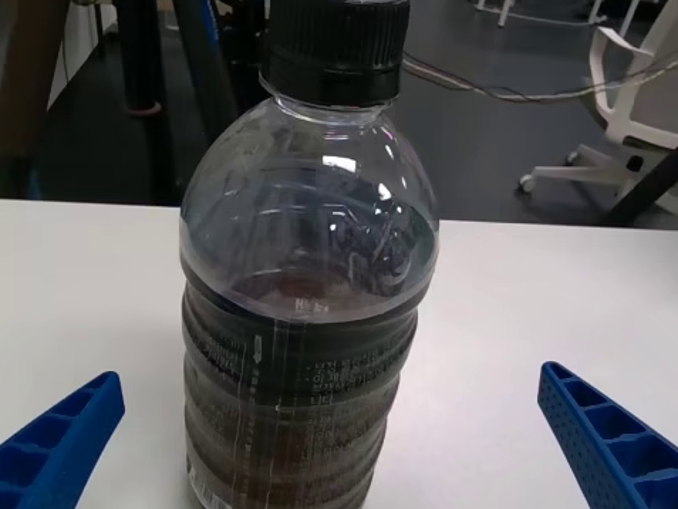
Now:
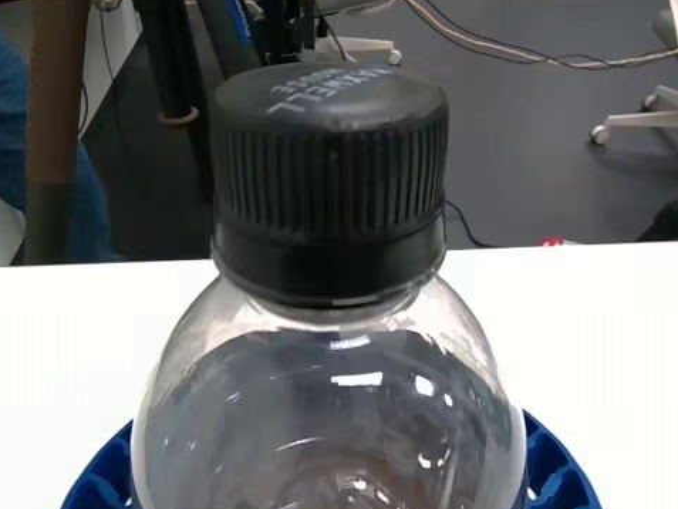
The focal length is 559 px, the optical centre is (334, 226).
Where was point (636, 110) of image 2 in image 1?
[559, 164]
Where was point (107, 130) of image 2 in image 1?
[51, 138]
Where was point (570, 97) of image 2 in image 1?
[502, 148]
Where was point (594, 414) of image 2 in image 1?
[489, 336]
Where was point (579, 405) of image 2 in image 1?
[477, 329]
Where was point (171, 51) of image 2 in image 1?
[141, 47]
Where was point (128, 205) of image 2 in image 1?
hidden
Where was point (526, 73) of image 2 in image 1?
[464, 123]
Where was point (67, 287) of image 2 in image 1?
[45, 218]
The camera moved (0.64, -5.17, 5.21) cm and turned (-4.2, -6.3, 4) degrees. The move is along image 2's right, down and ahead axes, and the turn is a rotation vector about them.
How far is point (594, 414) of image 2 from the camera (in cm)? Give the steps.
In image 1: (489, 336)
Lens distortion: small
Without the rotation = (489, 336) rotated by (4.2, 6.3, -4) degrees = (562, 284)
Shift in y = 284 - 414 = -130 px
Pixels from centre = 284 - 226 = 58 px
Depth = (focal length * move down - pixels from centre * move ahead) / shift = (559 * (-5.17) - 58 * 5.21) / (-130) = (-2890.03 - 302.18) / (-130) = -3192.21 / (-130) = 24.6 cm
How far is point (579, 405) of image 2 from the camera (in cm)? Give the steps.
In image 1: (477, 329)
Lens distortion: small
Without the rotation = (477, 329) rotated by (4.2, 6.3, -4) degrees = (548, 277)
Shift in y = 277 - 405 = -128 px
Pixels from centre = 277 - 226 = 51 px
Depth = (focal length * move down - pixels from centre * move ahead) / shift = (559 * (-5.17) - 51 * 5.21) / (-128) = (-2890.03 - 265.71) / (-128) = -3155.74 / (-128) = 24.7 cm
